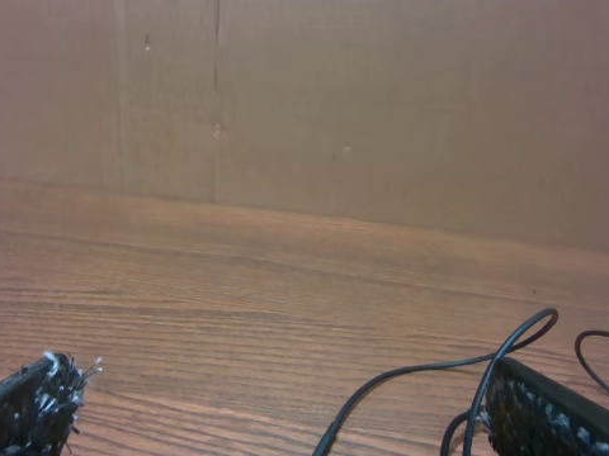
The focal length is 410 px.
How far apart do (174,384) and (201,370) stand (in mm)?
24

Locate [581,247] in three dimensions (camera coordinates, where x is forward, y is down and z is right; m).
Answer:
(0.628, 0.029, 0.415)

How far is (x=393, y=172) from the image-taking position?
23.82 inches

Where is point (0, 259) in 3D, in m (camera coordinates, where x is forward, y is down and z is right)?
(0.446, 0.035, -0.342)

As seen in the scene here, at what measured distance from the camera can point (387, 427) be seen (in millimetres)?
304

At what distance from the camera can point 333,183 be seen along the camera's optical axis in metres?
0.619

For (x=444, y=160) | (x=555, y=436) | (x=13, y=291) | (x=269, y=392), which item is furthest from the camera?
(x=444, y=160)

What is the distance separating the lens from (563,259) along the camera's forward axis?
1.928ft

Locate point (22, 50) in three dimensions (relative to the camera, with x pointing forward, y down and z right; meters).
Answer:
(0.574, -0.259, -0.409)

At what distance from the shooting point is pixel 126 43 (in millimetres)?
561

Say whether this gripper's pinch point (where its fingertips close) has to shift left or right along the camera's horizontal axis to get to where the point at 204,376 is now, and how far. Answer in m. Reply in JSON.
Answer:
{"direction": "left", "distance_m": 0.076}

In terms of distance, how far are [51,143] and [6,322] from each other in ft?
1.231

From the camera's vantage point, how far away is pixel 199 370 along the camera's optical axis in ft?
1.092

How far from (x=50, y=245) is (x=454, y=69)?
556 millimetres

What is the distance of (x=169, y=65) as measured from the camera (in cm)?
56.9

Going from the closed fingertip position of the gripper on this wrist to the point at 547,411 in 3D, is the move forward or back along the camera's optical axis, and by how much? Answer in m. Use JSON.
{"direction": "back", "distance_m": 0.018}

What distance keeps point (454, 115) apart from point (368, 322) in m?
0.321

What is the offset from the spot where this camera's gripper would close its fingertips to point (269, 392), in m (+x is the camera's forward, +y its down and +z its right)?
(0.226, 0.094, -0.023)

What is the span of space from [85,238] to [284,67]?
0.344 metres

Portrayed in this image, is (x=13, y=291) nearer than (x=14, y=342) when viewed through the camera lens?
No

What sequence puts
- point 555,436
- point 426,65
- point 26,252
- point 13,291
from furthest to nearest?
point 426,65
point 26,252
point 13,291
point 555,436

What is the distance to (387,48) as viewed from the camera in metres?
0.537

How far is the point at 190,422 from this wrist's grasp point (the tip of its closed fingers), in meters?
0.233

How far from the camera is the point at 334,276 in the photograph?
19.07 inches

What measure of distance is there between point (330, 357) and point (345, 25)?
412 mm

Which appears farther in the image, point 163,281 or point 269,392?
point 163,281

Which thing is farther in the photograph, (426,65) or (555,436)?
(426,65)
